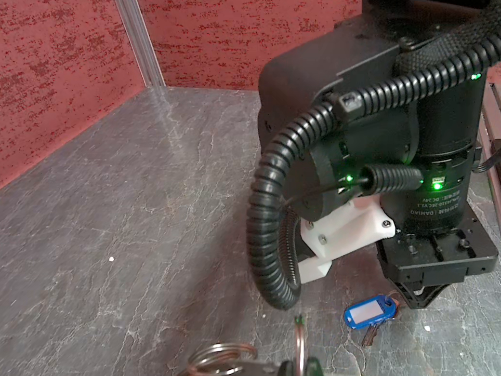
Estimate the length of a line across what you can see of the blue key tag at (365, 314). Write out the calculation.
Real size ≈ 5.0 cm
Edges: (344, 322), (395, 303)
Size in pixels = √((395 - 344)² + (322 - 303)²) = 54 px
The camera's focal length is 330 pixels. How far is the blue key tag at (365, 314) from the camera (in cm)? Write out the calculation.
Distance from the camera = focal length · real size / size in pixels = 330 · 5.0 / 54 = 30.6 cm
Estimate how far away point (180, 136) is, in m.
0.583
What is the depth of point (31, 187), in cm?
50.4
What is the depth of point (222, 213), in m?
0.421
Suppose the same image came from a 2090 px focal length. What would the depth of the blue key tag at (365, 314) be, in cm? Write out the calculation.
Distance from the camera = focal length · real size / size in pixels = 2090 · 5.0 / 54 = 193.5 cm
